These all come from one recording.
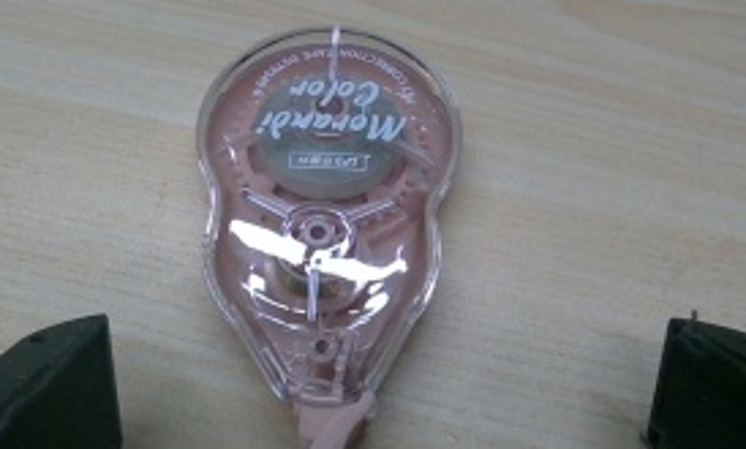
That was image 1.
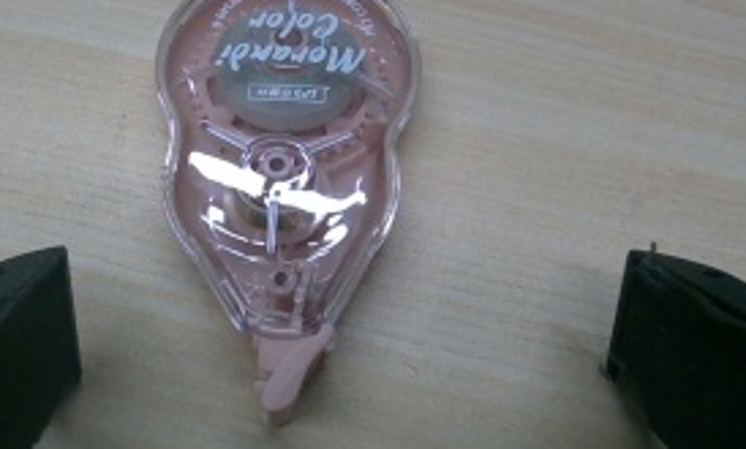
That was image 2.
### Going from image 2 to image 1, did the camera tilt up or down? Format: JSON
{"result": "up"}

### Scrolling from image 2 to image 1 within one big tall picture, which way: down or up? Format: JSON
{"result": "up"}

